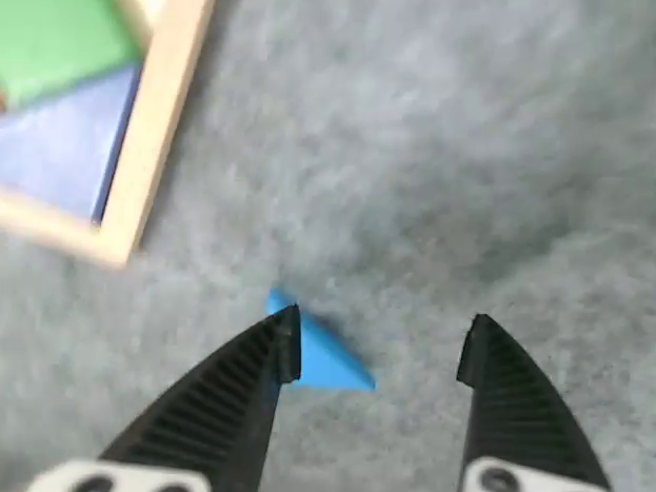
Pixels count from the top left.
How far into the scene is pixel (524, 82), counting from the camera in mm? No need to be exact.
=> 125 mm
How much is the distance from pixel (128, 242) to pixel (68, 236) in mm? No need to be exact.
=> 17 mm
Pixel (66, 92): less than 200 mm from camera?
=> Yep
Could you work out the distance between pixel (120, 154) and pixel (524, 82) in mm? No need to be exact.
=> 110 mm
